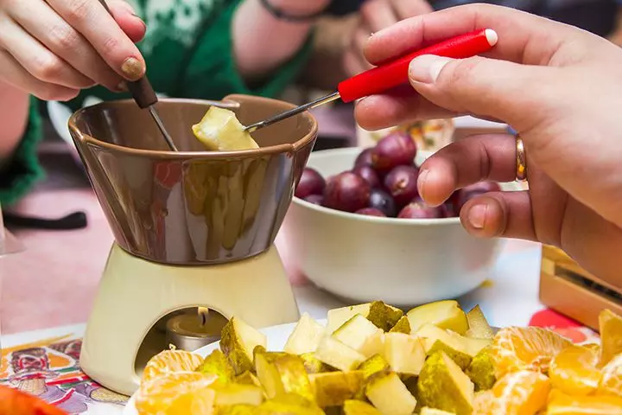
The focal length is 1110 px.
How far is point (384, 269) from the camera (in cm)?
66.4
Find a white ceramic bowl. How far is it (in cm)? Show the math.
Position in the image: (383, 248)
Opposite edges: (284, 224), (488, 276)
Apparent span = sqrt((488 - 284)**2 + (276 - 224)**2) = 211 px
Real span ~ 12.7 cm
Distance from the camera = focal length * real span / apparent span = 1110 * 12.7 / 211 = 66.8 cm
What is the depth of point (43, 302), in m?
0.697
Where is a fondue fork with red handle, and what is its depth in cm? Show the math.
Position in the image: (392, 73)
Opposite edges: (245, 129), (496, 32)
Apparent span = sqrt((496 - 245)**2 + (129 - 32)**2) = 269 px
Real span ~ 14.0 cm
Distance from the camera = focal length * real span / apparent span = 1110 * 14.0 / 269 = 57.8 cm
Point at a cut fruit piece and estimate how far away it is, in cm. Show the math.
Position in the image: (525, 349)
Opposite edges: (491, 355), (571, 341)
Apparent span = sqrt((571 - 491)**2 + (355 - 341)**2) = 81 px
Real span ~ 4.0 cm
Distance from the camera = focal length * real span / apparent span = 1110 * 4.0 / 81 = 54.8 cm
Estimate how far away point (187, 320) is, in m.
0.627
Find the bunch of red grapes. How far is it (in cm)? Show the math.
Position in the image: (383, 185)
Opposite edges: (300, 181), (498, 188)
Apparent span = sqrt((498 - 300)**2 + (188 - 181)**2) = 198 px
Real span ~ 12.8 cm
Distance from the camera = focal length * real span / apparent span = 1110 * 12.8 / 198 = 71.8 cm
